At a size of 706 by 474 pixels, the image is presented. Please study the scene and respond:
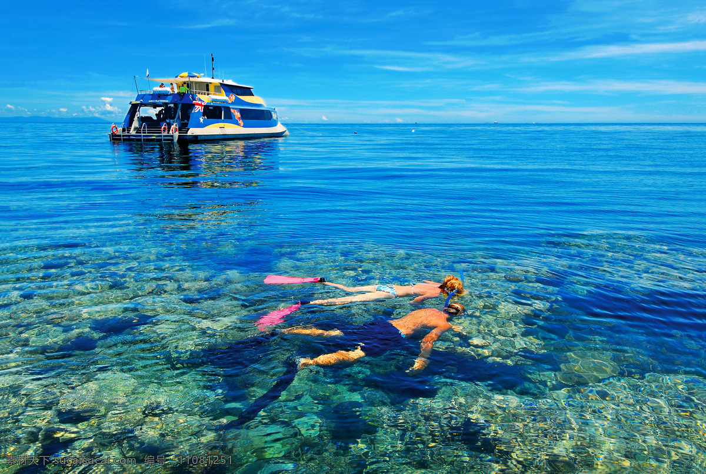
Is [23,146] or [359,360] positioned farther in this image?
[23,146]

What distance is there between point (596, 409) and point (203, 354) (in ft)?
14.7

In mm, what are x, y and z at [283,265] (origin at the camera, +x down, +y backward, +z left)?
(589, -8000, 1412)

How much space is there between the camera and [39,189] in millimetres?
16391

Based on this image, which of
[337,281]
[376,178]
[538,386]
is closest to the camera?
[538,386]

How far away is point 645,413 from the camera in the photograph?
4.12 meters

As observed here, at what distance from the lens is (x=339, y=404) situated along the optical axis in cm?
411

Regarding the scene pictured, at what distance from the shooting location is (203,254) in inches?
335

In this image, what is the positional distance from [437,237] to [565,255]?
119 inches

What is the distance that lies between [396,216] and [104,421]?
10317mm

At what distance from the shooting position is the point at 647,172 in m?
24.8

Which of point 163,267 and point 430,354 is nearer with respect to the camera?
point 430,354

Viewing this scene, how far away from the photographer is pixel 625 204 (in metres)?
15.4

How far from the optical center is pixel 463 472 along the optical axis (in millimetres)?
3342

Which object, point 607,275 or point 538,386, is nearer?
point 538,386

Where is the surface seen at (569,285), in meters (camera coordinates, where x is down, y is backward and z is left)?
(0.91, -7.34, -4.06)

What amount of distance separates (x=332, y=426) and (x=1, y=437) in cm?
291

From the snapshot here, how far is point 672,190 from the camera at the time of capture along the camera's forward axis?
60.4 ft

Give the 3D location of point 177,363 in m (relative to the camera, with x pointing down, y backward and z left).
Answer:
(1.50, -4.64, 2.08)

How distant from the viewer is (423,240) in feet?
33.4

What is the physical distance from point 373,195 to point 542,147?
4107cm

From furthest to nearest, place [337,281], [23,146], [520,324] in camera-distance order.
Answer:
[23,146], [337,281], [520,324]

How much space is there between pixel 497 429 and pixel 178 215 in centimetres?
1113
